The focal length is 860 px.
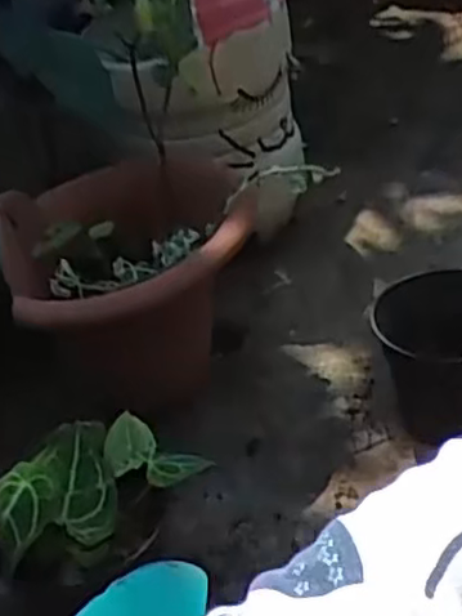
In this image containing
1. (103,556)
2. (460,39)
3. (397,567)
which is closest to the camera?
(397,567)

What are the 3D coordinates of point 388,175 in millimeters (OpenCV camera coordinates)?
(233, -194, 1288)

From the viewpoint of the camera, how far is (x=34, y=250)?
0.817m

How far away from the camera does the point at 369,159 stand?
4.397 feet

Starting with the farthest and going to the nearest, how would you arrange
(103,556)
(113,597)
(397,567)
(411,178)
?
(411,178), (103,556), (113,597), (397,567)

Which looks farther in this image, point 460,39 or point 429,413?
point 460,39

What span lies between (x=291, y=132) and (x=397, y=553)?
35.13 inches

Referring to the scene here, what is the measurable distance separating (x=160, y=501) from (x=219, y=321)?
380 millimetres

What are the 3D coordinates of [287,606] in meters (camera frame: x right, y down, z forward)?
(0.015, 0.080, 0.224)

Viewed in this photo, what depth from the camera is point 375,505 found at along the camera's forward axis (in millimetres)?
251

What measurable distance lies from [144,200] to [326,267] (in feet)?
0.945

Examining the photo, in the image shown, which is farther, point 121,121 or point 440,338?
point 121,121

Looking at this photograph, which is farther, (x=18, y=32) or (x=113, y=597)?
(x=18, y=32)

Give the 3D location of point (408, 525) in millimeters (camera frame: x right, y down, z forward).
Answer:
(50, 62, 238)

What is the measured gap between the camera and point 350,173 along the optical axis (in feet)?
4.144

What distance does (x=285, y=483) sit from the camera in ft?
2.640

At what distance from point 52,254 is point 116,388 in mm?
157

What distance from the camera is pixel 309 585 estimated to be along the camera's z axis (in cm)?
22.7

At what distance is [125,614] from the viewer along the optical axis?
314 millimetres

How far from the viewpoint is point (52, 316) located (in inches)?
29.19

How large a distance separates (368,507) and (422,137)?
1.271 m

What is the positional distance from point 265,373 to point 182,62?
321mm

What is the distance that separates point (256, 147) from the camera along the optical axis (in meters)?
1.042
